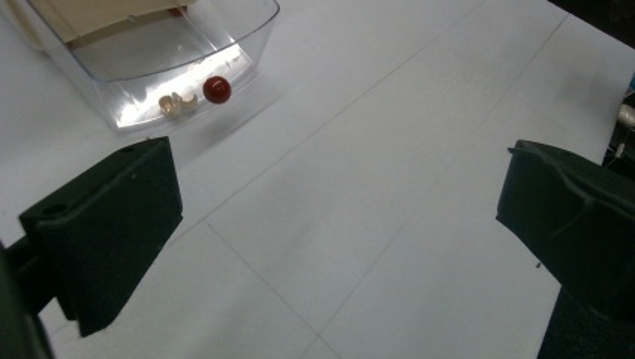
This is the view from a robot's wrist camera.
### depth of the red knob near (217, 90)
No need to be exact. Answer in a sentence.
The depth is 20cm.

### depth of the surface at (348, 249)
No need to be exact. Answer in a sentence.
The depth is 20cm.

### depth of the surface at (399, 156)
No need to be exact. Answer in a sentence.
The depth is 25cm.

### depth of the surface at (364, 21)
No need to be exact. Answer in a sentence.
The depth is 33cm.

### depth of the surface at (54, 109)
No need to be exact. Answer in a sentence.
The depth is 20cm.

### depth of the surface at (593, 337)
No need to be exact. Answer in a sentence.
The depth is 21cm.

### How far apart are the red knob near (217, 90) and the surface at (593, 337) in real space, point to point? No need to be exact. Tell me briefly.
~29cm

